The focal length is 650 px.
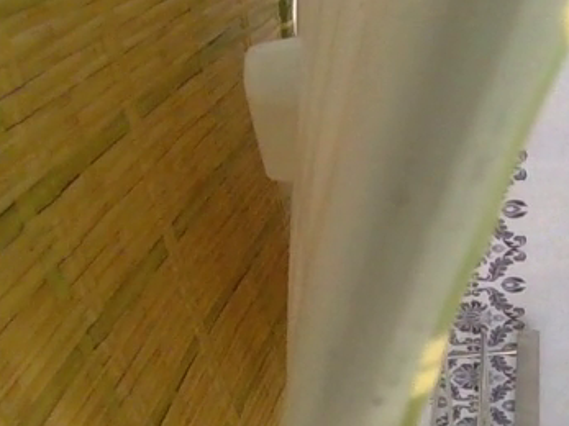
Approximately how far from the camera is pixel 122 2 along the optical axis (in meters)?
0.15

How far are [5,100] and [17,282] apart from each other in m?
0.03

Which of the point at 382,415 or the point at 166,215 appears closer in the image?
the point at 382,415

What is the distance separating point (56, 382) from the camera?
0.411 feet

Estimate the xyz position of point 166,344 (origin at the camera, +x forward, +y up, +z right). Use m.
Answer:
(0.167, -0.034, -0.030)

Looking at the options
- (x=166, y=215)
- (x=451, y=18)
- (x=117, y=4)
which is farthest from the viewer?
(x=166, y=215)

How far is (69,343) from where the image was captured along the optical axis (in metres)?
0.13

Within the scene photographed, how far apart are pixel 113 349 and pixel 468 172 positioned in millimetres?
119

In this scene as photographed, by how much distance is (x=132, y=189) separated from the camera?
15.3 cm

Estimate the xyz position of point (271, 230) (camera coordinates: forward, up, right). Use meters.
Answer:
(0.233, -0.006, -0.005)

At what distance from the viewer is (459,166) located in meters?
0.04

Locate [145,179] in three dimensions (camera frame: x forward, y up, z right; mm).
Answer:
(158, 8, -34)

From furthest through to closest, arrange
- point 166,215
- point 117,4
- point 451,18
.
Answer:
point 166,215
point 117,4
point 451,18

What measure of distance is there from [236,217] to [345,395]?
16.2cm

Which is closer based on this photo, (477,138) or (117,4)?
(477,138)

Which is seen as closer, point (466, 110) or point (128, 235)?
point (466, 110)

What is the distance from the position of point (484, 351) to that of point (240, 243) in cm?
31.1

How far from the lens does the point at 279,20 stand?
0.23 m

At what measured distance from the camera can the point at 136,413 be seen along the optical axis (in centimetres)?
15.2

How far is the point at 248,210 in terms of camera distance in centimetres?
21.6

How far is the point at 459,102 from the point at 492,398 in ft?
1.61

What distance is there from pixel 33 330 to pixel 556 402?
447 mm

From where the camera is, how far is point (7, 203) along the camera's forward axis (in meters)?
0.11
